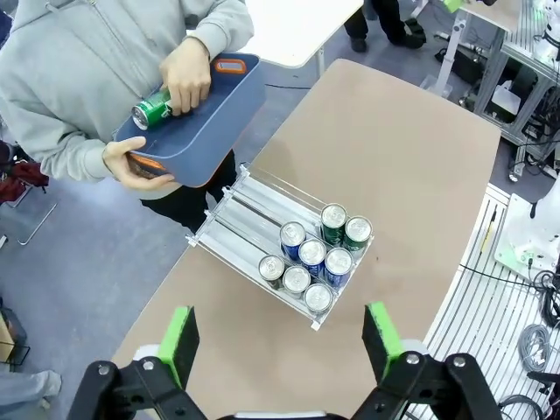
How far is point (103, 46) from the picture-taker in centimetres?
46.9

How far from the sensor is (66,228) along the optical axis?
75.24 inches

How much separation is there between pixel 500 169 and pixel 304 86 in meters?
1.486

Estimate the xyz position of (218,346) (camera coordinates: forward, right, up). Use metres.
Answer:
(0.661, -0.144, -0.305)

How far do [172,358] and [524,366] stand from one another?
98.7 cm

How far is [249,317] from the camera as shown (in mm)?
681

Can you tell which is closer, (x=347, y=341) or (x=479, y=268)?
(x=347, y=341)

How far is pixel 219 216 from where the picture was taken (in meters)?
0.784

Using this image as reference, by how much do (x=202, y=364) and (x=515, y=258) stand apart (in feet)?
2.988

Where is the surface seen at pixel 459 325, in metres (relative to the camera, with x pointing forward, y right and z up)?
(0.721, 0.483, -0.308)

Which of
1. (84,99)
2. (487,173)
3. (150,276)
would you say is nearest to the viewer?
(84,99)

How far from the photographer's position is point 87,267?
1.762 m

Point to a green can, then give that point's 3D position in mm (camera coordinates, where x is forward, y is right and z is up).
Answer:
[155, 108], at (529, -234, 191)

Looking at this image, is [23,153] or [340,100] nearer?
[340,100]

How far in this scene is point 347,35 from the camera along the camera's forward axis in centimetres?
233.7

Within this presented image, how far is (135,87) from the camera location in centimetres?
57.1

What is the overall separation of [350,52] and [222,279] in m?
2.189

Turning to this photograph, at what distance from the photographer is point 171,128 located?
62.9 cm
